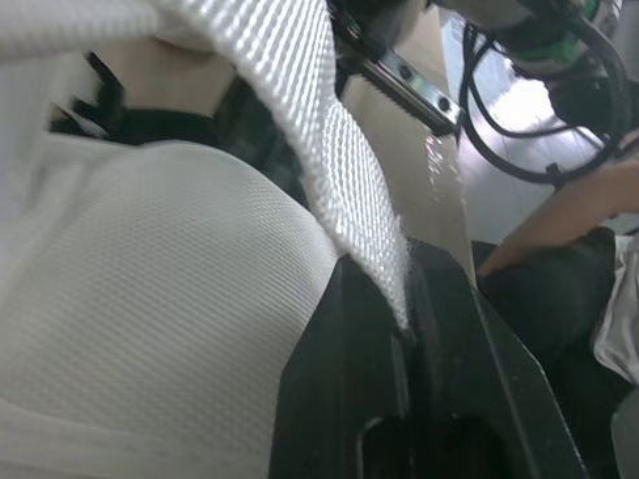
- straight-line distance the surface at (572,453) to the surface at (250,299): 6.0 cm
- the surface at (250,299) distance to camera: 9.8 cm
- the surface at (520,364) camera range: 6.2 cm
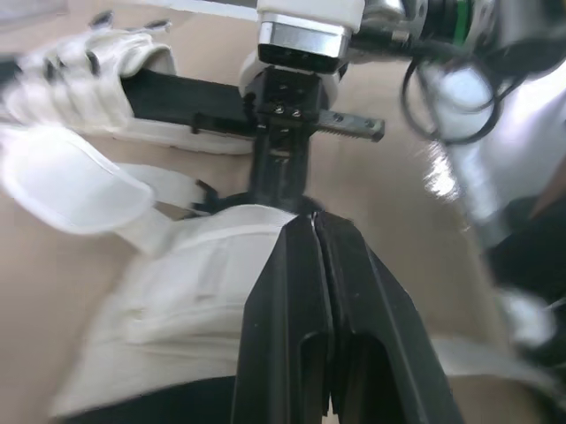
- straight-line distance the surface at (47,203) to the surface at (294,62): 13.2 cm
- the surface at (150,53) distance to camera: 30.2 cm
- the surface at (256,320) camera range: 6.1 cm
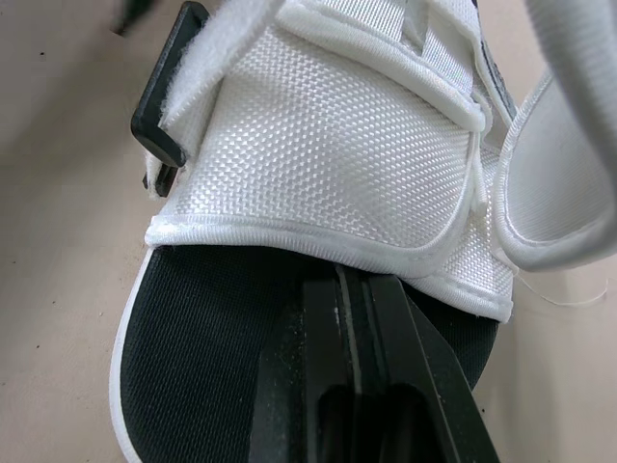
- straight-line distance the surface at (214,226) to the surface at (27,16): 14.0 cm
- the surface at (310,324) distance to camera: 6.2 cm
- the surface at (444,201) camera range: 9.2 cm
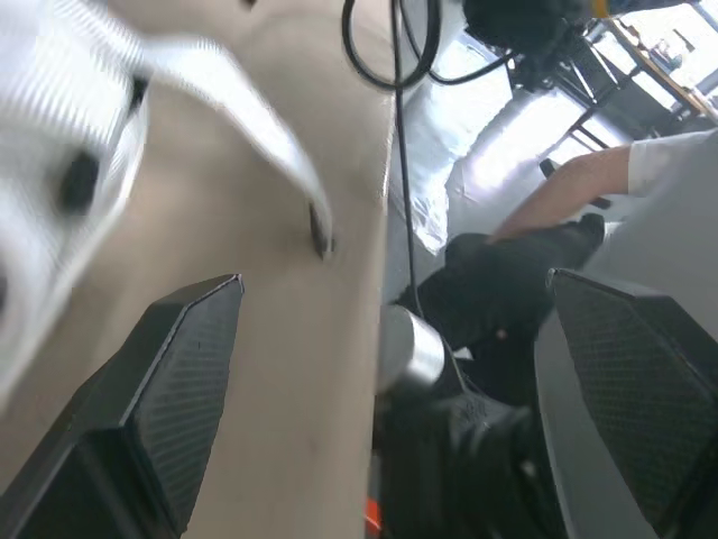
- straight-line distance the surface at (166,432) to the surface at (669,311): 8.1 cm
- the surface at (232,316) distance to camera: 9.5 cm
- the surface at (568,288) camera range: 9.8 cm
